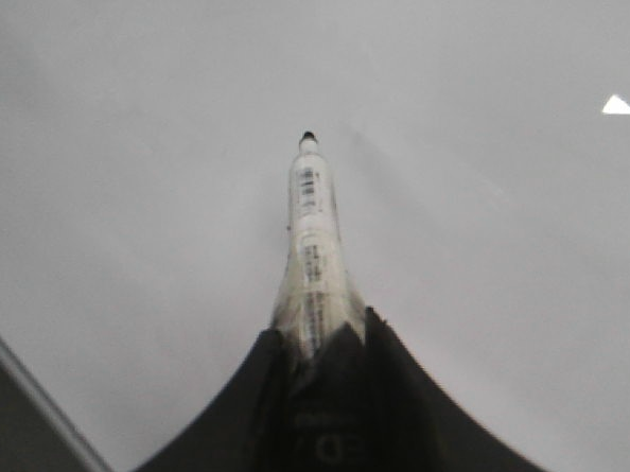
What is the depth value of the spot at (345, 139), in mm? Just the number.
254
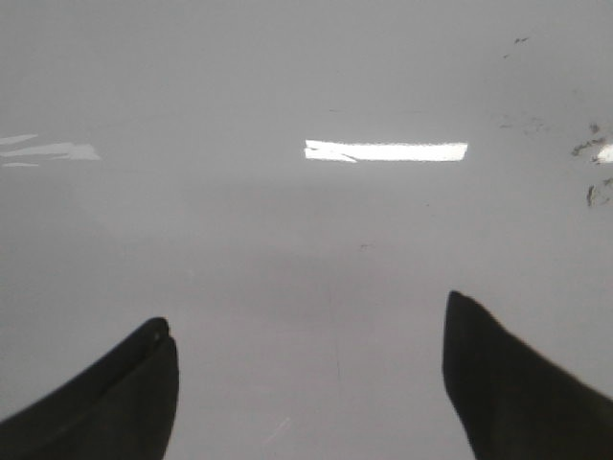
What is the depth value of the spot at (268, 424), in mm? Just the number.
375
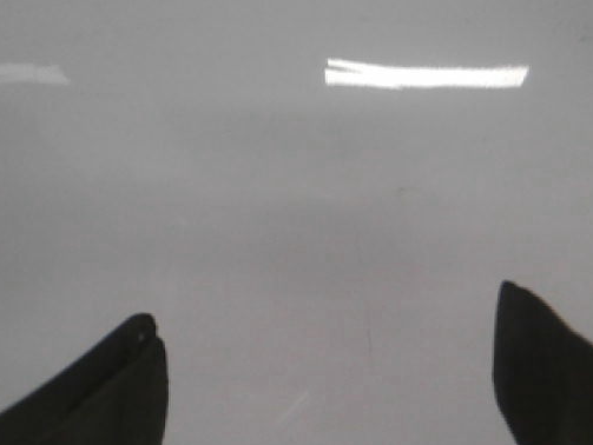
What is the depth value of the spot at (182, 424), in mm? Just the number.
393
